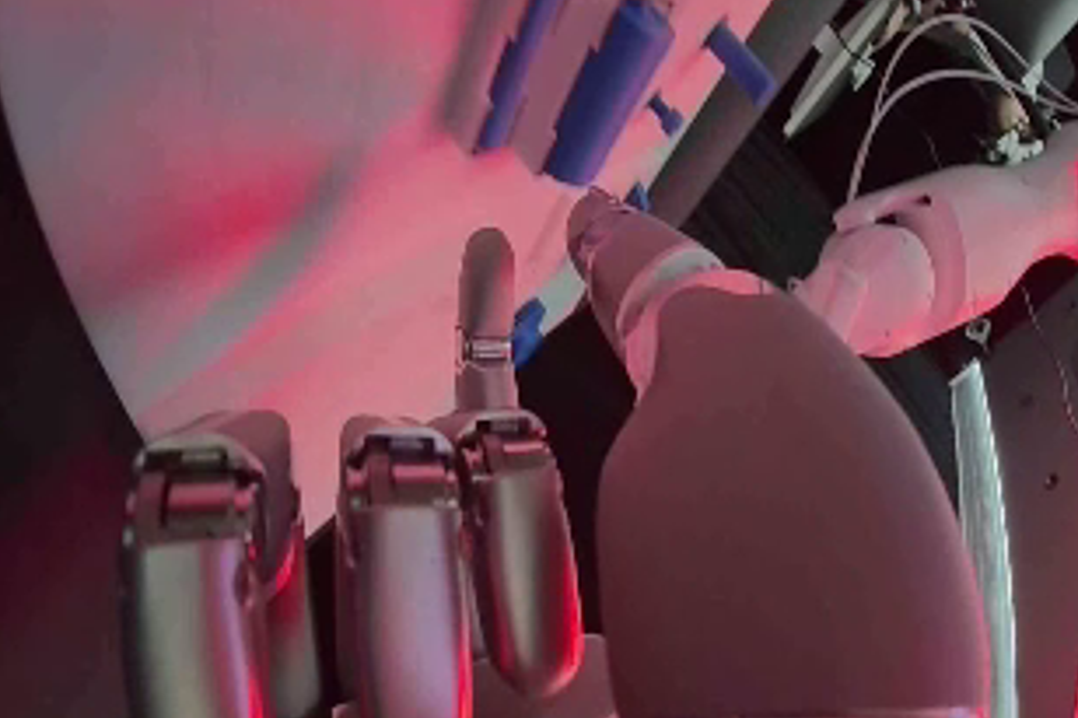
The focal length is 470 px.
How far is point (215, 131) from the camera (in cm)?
7.5
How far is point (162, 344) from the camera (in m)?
0.094
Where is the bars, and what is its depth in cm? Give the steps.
Position in the image: (600, 82)
Edge pixels: (559, 181), (653, 5)
Span in the image = sqrt((653 - 559)^2 + (181 - 5)^2) = 200 px
Real span ≈ 6.0 cm
Distance = focal length * real span / span in the image = 470 * 6.0 / 200 = 14.1 cm
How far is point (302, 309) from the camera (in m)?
0.138
